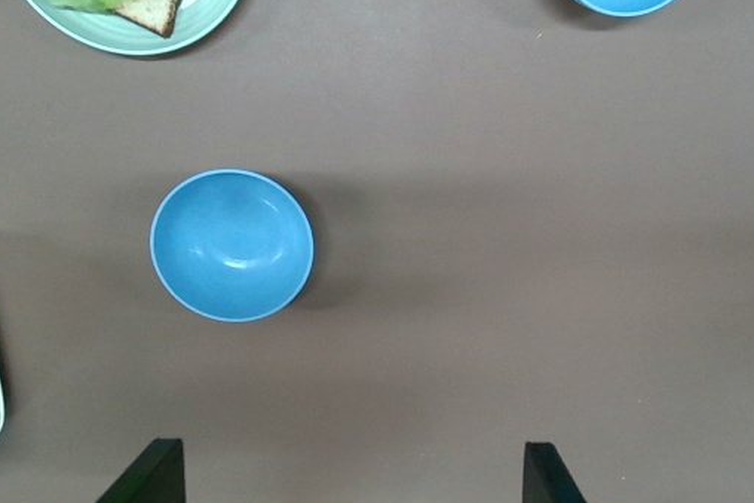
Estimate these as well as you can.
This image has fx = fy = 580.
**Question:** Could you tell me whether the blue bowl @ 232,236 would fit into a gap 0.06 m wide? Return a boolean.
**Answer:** False

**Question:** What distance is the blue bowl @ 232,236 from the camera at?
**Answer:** About 0.527 m

